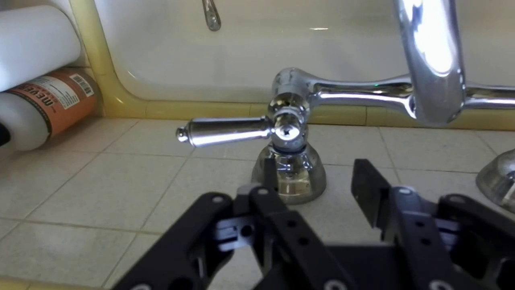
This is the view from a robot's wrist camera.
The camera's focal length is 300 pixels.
If someone blew on the short spout from the side facing the middle of the photo, which way would it drift in the image, left or right?
A) left
B) right
B
If you rotated the image a full 360 degrees, which side of the lever knob would the short spout be on, right or left?
A) left
B) right
B
